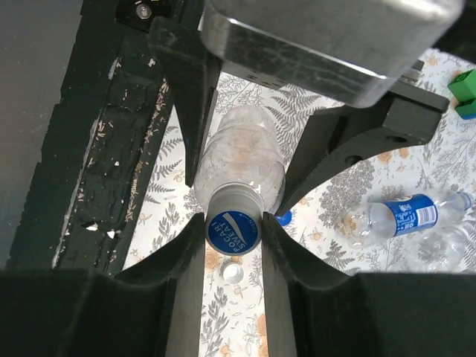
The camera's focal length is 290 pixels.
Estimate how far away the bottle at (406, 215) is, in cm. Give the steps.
True span ≈ 5.3 cm
Edge pixels: (402, 198), (411, 232)
Apparent span = √((411 − 402)² + (232 − 198)²) = 35 px
Distance from the camera = focal length × true span / apparent span = 290 × 5.3 / 35 = 43.9 cm
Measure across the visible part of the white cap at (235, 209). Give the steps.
True span ≈ 3.9 cm
Edge pixels: (230, 255), (238, 183)
Apparent span = √((238 − 230)² + (255 − 183)²) = 72 px
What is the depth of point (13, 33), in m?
0.371
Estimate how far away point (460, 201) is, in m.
0.481
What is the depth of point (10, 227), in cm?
37.3
